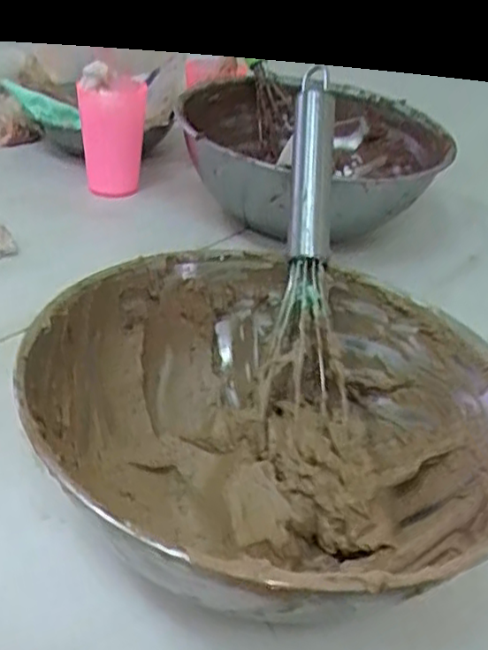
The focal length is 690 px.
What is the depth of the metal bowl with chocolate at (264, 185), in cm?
64.8
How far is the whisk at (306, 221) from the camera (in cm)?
42.0
